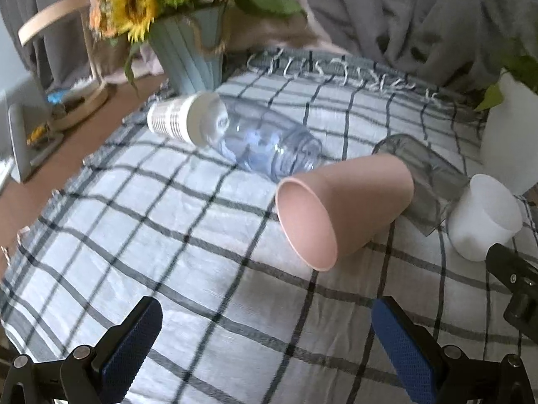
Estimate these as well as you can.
### When the wrist drifts left in the image from above the white cup at (486, 218), is it going toward or away from the pink cup at (333, 208)?
(A) away from (B) toward
(B) toward

### To slide the white cup at (486, 218) horizontally in the image until it touches the pink cup at (333, 208), which way does the white cup at (486, 218) move, right or left?
(A) left (B) right
(A) left

